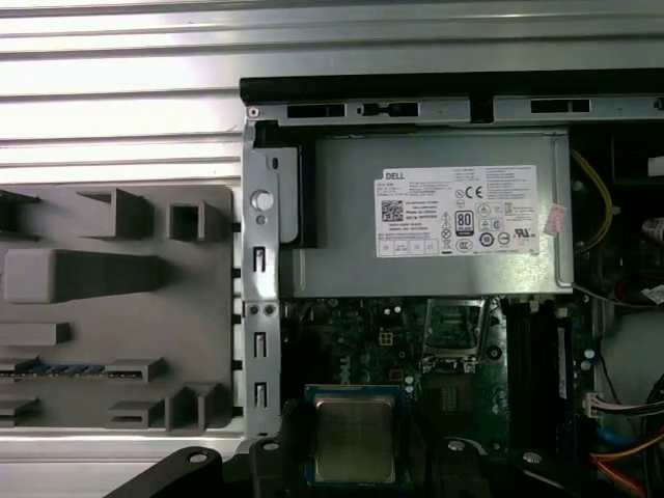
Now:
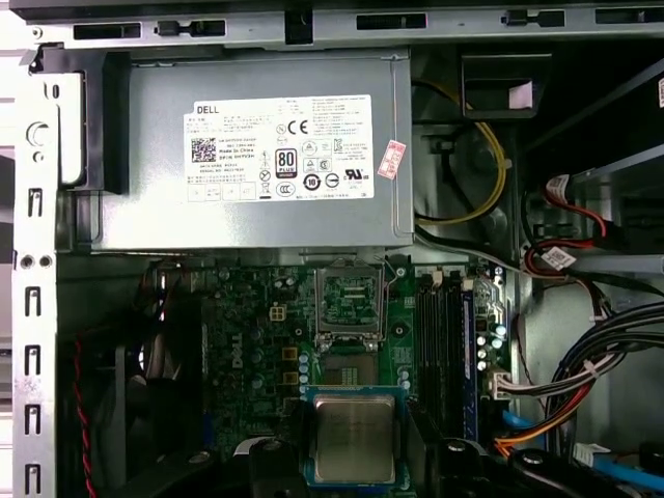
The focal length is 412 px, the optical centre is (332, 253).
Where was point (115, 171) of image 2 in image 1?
[318, 230]
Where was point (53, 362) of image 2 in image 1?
[278, 397]
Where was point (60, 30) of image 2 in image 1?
[276, 110]
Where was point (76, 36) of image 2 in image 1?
[289, 115]
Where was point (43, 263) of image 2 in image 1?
[267, 311]
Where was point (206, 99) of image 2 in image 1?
[394, 167]
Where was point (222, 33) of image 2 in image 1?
[415, 114]
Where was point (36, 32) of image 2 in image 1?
[254, 112]
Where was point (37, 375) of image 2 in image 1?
[265, 407]
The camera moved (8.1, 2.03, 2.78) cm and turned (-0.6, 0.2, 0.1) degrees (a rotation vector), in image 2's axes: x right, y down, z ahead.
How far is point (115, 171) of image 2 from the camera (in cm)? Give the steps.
Match in image 1: (318, 230)
Lens distortion: small
With the camera's turn undone = (318, 230) rotated by (0.6, -0.2, -0.1) degrees = (317, 226)
Disparity in x = 317 − 115 = 202 px
Pixels from centre = 317 − 332 = -15 px
Depth = (focal length × move right − pixels from centre × move ahead) / disparity = (412 × 8.1 − (-15) × 2.78) / 202 = (3337.2 − (-41.7)) / 202 = 3378.9 / 202 = 16.7 cm
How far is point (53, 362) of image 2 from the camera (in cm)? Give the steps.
Match in image 1: (278, 397)
Lens distortion: small
With the camera's turn undone = (278, 397) rotated by (0.6, -0.2, -0.1) degrees = (277, 392)
Disparity in x = 277 − 53 = 224 px
Pixels from centre = 277 − 332 = -55 px
Depth = (focal length × move right − pixels from centre × move ahead) / disparity = (412 × 8.1 − (-55) × 2.78) / 224 = (3337.2 − (-152.9)) / 224 = 3490.1 / 224 = 15.6 cm
